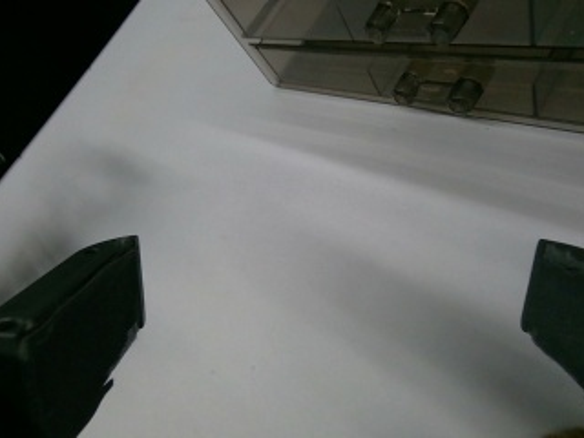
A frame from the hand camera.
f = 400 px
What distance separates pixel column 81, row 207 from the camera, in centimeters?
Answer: 32.2
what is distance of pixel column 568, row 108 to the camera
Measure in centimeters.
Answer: 13.7
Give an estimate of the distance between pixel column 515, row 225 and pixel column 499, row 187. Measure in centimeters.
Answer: 1.7
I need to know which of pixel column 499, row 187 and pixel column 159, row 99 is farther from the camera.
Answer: pixel column 159, row 99
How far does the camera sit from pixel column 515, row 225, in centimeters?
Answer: 13.9
